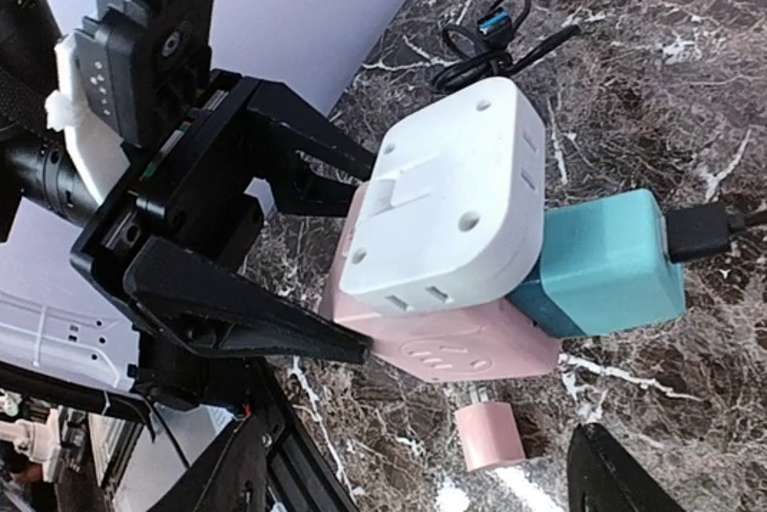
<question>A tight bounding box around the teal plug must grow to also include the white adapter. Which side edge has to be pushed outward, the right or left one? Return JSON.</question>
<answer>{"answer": "left"}</answer>
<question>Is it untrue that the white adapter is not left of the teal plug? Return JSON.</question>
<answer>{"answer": "yes"}</answer>
